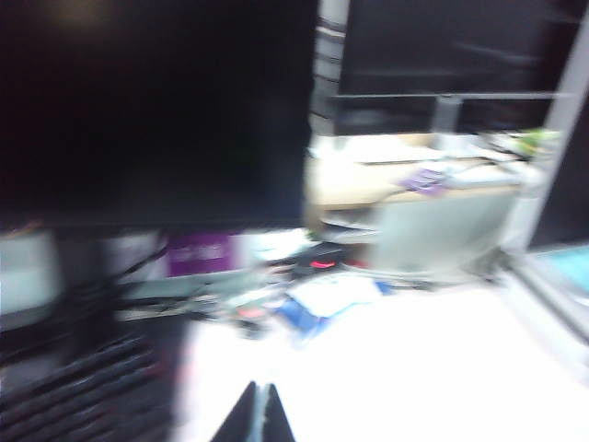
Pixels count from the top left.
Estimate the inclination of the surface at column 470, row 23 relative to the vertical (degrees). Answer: 0°.
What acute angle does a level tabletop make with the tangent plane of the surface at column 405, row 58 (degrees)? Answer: 89°.
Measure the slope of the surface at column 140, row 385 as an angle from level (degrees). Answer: 12°.
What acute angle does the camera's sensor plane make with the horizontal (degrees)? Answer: 59°.
